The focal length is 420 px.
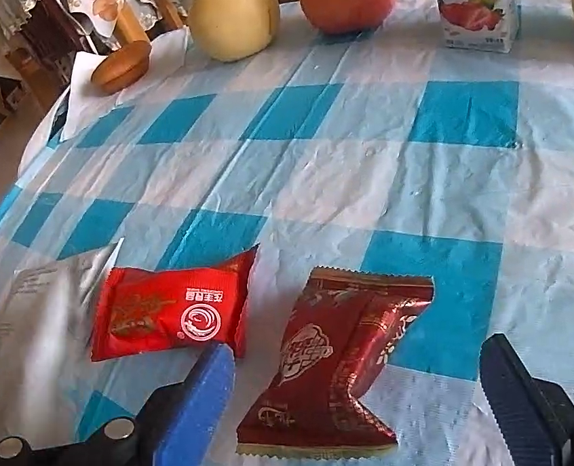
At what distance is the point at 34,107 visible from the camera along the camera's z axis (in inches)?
102.92

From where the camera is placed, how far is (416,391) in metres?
0.129

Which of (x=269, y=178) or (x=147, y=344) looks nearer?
(x=147, y=344)

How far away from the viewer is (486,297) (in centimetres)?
13.8

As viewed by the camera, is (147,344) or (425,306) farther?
(147,344)

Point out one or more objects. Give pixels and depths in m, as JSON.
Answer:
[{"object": "dark red wrapper", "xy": [341, 370], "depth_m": 0.120}]

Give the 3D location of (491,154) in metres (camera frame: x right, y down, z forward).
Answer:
(0.095, -0.037, 0.176)

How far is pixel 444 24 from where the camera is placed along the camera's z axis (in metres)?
0.233

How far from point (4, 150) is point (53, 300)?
2.912 m

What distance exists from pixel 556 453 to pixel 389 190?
0.143 metres

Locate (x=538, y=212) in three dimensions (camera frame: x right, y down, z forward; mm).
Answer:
(102, -9, 148)

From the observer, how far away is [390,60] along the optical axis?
0.843ft

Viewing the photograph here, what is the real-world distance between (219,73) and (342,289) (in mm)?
265

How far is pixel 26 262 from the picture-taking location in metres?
0.290

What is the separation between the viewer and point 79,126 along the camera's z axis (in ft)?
1.363

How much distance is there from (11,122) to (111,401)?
3.559 meters

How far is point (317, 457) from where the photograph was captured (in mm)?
116

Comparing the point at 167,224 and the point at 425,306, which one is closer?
the point at 425,306
